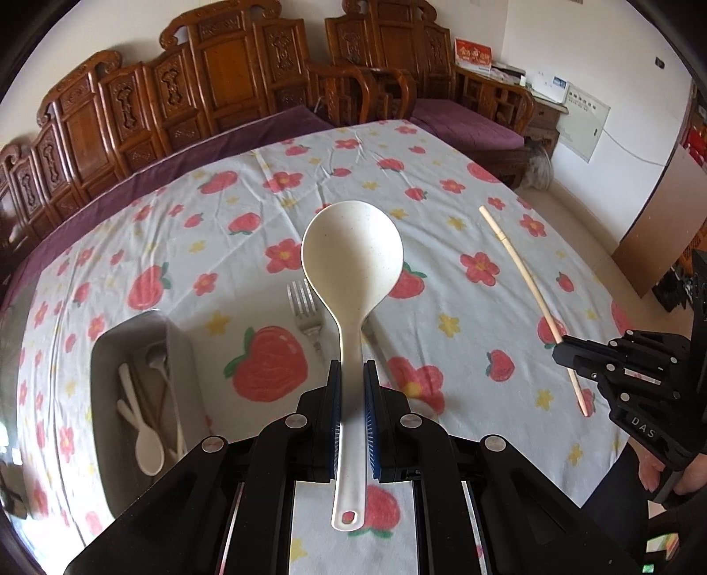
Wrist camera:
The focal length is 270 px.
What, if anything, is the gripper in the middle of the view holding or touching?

It is holding a large white spoon by the handle.

distance camera the point at (442, 283)
Answer in meters. Tell me briefly.

Looks like 0.304 m.

what depth is the point at (439, 217) at
Answer in meters. Tell me briefly.

That's 0.368 m.

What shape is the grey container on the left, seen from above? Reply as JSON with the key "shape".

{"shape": "rectangular with rounded corners"}

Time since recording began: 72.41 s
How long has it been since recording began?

72.41 s

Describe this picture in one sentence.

A black gripper holds a large white spoon above a table with a strawberry and flower patterned cloth, where a grey box of utensils, a fork and a chopstick can be seen, with carved wooden seats behind.

